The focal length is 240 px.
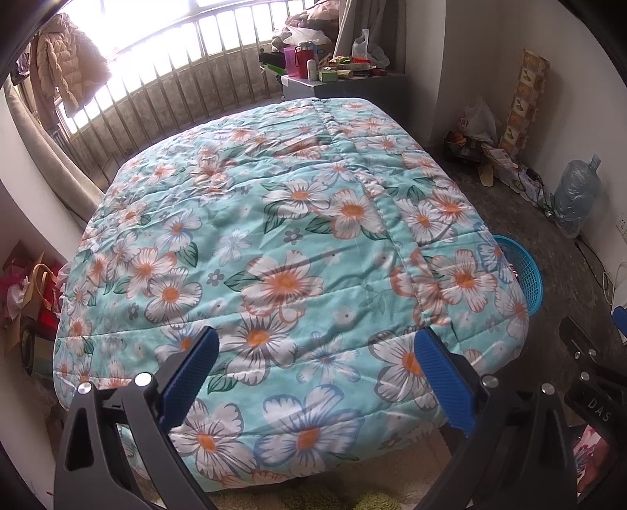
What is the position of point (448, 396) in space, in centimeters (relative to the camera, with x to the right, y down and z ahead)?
(5.1, 4.9, 7.1)

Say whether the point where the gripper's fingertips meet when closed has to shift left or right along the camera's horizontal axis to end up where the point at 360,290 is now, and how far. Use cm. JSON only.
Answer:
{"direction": "right", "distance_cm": 3.8}

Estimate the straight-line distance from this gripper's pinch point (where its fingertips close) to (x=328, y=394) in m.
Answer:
0.058

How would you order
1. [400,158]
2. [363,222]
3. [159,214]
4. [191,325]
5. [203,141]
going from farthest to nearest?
[203,141], [400,158], [159,214], [363,222], [191,325]

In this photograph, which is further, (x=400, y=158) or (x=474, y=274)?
(x=400, y=158)

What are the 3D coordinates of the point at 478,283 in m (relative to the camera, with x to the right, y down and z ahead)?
(0.158, 0.018, 0.192)

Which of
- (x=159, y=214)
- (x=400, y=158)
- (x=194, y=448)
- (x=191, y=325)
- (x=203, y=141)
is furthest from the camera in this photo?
(x=203, y=141)

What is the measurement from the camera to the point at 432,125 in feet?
3.418

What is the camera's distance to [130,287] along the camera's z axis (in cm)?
21.2

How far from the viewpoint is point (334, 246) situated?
0.217 metres

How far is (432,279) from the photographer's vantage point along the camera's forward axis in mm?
195

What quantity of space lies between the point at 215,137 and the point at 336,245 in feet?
1.098

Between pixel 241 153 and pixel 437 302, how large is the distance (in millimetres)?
328

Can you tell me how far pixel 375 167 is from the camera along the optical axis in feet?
0.967

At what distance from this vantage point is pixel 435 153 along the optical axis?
1.100m

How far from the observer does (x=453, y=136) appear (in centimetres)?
101.7

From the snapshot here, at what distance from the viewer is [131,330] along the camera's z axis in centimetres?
18.6

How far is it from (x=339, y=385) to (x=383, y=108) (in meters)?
1.240

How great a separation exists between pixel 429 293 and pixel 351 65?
1.138 meters

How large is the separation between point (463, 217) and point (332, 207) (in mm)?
153

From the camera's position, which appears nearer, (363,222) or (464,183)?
(363,222)

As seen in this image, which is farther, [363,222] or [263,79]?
[263,79]

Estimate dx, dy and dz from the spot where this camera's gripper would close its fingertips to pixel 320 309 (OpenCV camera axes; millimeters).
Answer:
(6, 0, 57)

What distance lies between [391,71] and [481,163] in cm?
66.6

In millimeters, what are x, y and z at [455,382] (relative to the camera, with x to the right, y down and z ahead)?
(51, 42, 68)

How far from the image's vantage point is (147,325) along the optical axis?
0.188 metres

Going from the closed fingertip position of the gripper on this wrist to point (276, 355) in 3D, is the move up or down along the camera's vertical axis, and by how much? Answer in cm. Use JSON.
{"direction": "down", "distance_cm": 3.2}
